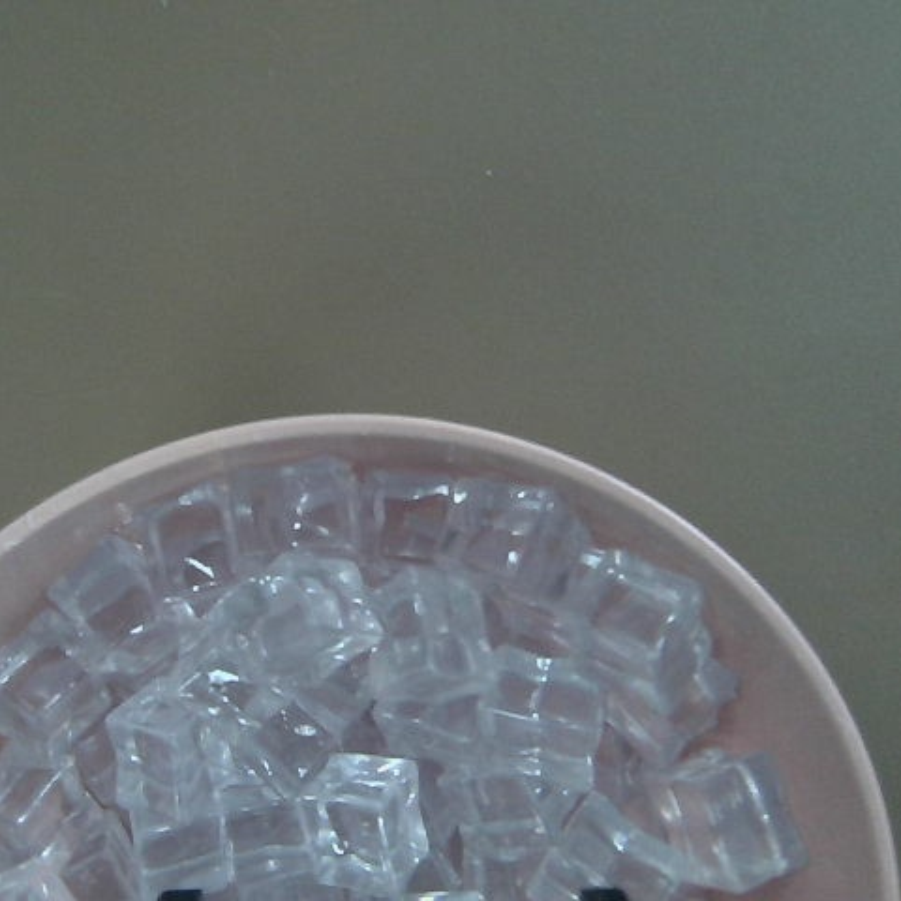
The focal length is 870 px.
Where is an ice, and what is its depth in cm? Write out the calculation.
Location: (363, 806)
Edge pixels: (310, 833), (420, 816)
Span in the image = √((420 - 310)² + (833 - 816)²) = 111 px
Actual span ≈ 2.5 cm
Distance = focal length · actual span / span in the image = 870 · 2.5 / 111 = 19.6 cm
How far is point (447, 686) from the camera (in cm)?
19.1
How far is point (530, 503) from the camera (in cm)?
17.8
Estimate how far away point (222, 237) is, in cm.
24.2
